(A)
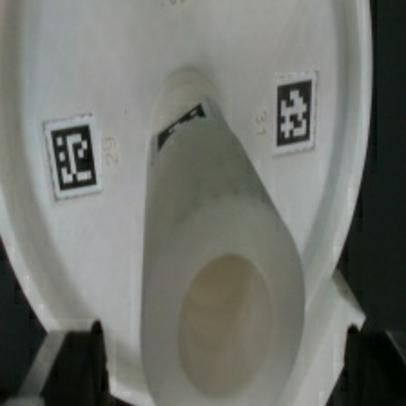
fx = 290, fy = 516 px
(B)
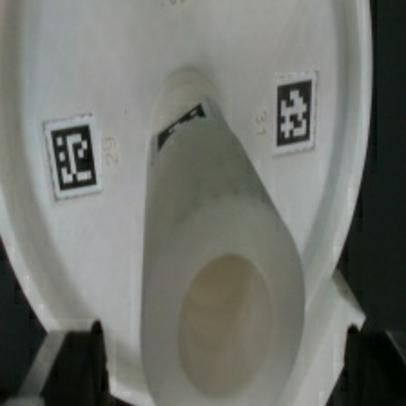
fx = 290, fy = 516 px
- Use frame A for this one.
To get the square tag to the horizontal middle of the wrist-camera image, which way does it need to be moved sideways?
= right
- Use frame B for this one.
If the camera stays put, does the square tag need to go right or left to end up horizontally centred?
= right
